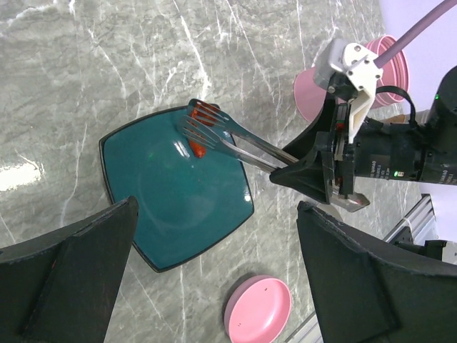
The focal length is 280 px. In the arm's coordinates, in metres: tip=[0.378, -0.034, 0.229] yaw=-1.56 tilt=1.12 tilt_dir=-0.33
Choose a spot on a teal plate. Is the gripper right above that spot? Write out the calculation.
Teal plate: at (194, 199)
Going straight down, the gripper lands at: (118, 207)
Error right in the image: about 0.094 m
Error up in the image: about 0.013 m
Image right, in the arm's axes = (cos(yaw), sin(yaw)) = (cos(-1.56), sin(-1.56)) = (0.011, -1.000)
Image up, in the arm's axes = (-sin(yaw), cos(yaw)) = (1.000, 0.011)
Move = error right * image right + error up * image up = 0.094 * (0.011, -1.000) + 0.013 * (1.000, 0.011) = (0.014, -0.094) m
Goal = tip + move = (0.378, -0.034) + (0.014, -0.094) = (0.392, -0.128) m
Distance to move = sqrt(0.014^2 + (-0.094)^2) = 0.095 m
Lined up (within 0.02 m)? 0.095 >= 0.02, so no
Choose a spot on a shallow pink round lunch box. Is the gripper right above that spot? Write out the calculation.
Shallow pink round lunch box: at (258, 310)
Going straight down, the gripper lands at: (118, 207)
Error right in the image: about 0.217 m
Error up in the image: about -0.153 m
Image right, in the arm's axes = (cos(yaw), sin(yaw)) = (cos(-1.56), sin(-1.56)) = (0.011, -1.000)
Image up, in the arm's axes = (-sin(yaw), cos(yaw)) = (1.000, 0.011)
Move = error right * image right + error up * image up = 0.217 * (0.011, -1.000) + (-0.153) * (1.000, 0.011) = (-0.151, -0.219) m
Goal = tip + move = (0.378, -0.034) + (-0.151, -0.219) = (0.227, -0.253) m
Distance to move = sqrt((-0.151)^2 + (-0.219)^2) = 0.266 m
Lined up (within 0.02 m)? 0.266 >= 0.02, so no
